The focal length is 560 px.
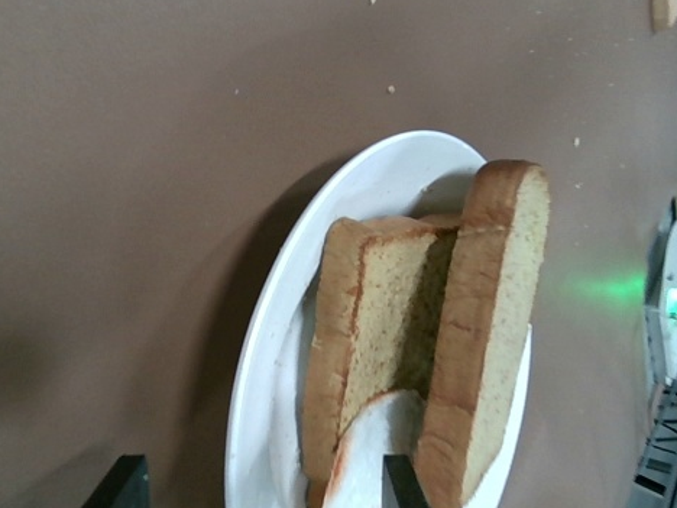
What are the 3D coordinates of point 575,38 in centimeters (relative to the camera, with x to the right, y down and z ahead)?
(19.1, -17.4, 46.9)

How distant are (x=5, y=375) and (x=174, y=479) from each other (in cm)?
6.8

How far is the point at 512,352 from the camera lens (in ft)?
0.793

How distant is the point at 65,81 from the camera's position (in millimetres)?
151

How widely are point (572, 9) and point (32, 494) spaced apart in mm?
488

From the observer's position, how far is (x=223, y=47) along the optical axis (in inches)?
7.60

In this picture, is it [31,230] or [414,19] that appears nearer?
[31,230]

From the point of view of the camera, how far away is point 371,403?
203 mm

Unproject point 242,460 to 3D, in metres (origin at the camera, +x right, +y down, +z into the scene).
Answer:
(-0.028, 0.060, 0.160)

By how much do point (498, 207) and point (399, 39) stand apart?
106 millimetres

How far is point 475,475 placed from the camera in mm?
219

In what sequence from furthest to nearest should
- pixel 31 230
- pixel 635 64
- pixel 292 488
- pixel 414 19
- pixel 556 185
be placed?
pixel 635 64 > pixel 556 185 > pixel 414 19 > pixel 292 488 > pixel 31 230

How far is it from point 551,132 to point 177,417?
1.192ft

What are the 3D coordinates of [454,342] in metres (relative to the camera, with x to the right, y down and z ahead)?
(0.044, 0.034, 0.217)

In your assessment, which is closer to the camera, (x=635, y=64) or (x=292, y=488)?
(x=292, y=488)

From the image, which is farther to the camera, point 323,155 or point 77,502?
point 323,155

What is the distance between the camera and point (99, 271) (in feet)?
0.525

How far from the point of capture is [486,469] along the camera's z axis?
0.758 ft

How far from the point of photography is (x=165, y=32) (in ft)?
0.574

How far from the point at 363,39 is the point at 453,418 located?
166 millimetres

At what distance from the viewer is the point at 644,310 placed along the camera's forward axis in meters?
0.713

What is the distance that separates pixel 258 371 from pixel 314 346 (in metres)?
0.030

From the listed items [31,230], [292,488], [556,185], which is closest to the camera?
[31,230]
